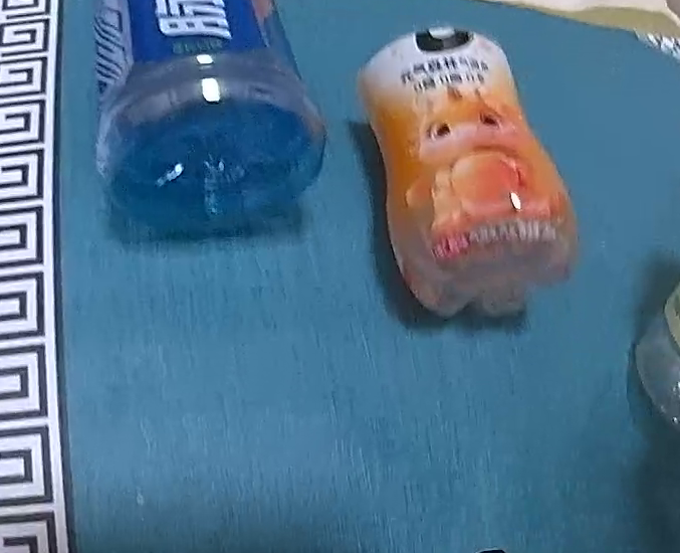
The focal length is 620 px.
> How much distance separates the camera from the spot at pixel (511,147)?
17.7 centimetres.
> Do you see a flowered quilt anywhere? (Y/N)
N.
